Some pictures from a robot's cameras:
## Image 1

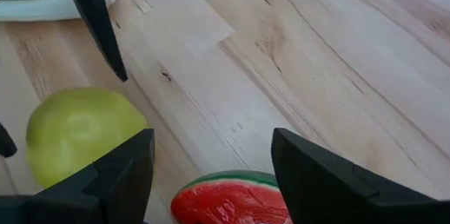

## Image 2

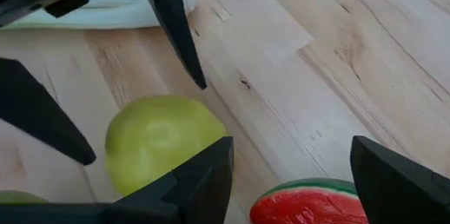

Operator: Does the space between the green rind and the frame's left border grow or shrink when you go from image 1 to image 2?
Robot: grow
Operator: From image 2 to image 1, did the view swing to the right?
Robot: yes
